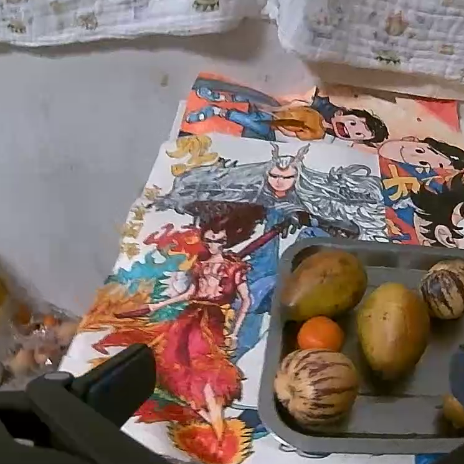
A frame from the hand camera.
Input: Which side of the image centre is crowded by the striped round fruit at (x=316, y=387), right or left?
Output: right
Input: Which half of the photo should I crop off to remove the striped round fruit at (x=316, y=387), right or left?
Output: right
